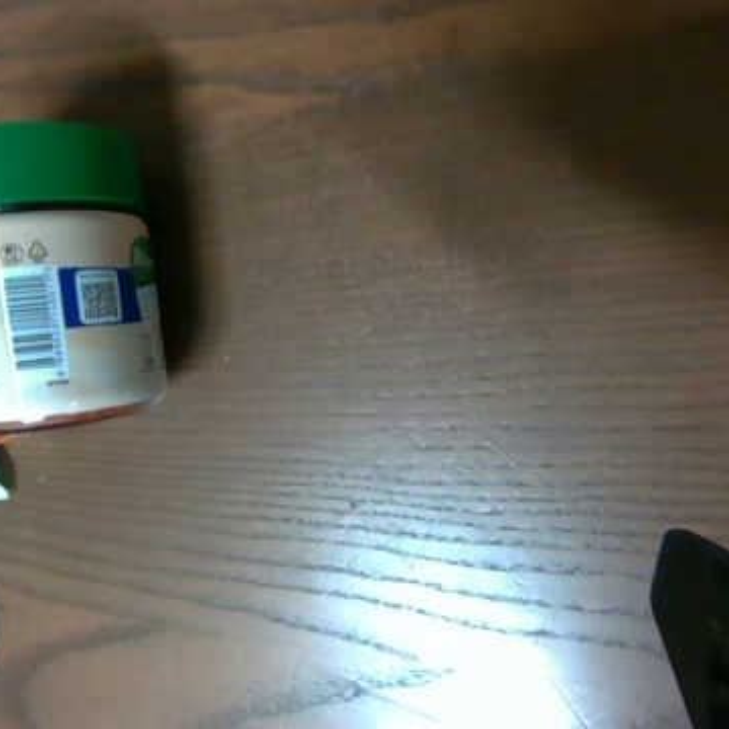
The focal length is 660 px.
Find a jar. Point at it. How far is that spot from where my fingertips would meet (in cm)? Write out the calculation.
Where the fingertips would meet: pixel (304, 602), depth ≈ 9.5 cm
Jar: pixel (35, 246), depth ≈ 18.0 cm
Forward = object depth − fingertip depth = 18.0 − 9.5 = 8.5 cm
Right of the fingertips ≈ -7.4 cm
Down from the fingertips ≈ -6.7 cm
Distance = √(forward² + right² + down²) = √(8.5² + (-7.4)² + (-6.7)²) = 13.1 cm
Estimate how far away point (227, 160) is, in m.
0.218
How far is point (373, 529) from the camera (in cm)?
21.4
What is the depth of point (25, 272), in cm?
17.9
